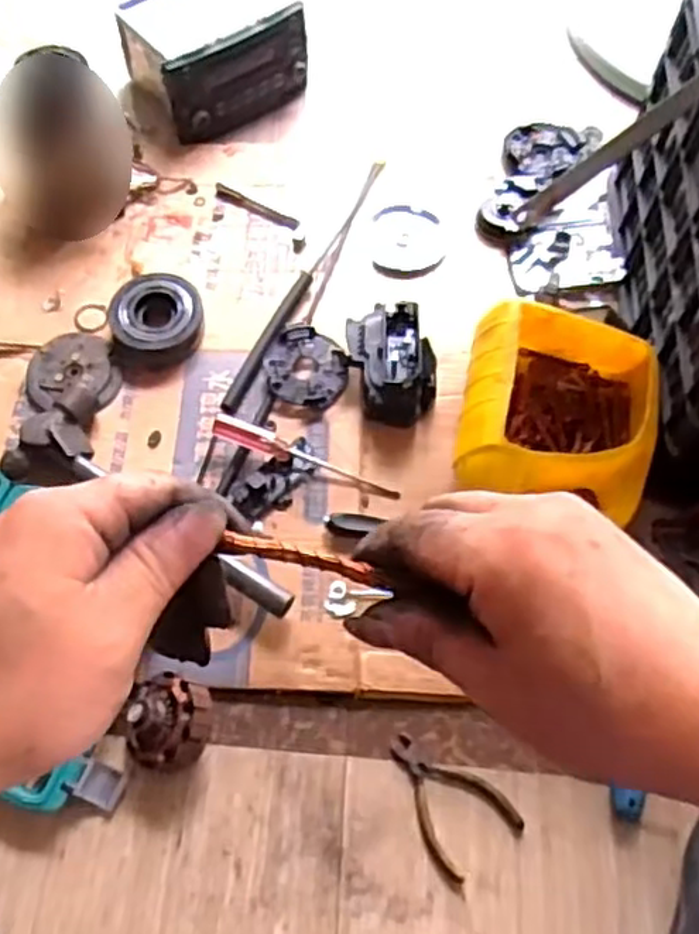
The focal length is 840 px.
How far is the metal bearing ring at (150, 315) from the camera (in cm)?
96.4
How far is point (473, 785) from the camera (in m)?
0.722
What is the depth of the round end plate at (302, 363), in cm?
92.6
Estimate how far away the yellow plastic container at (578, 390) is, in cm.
81.7
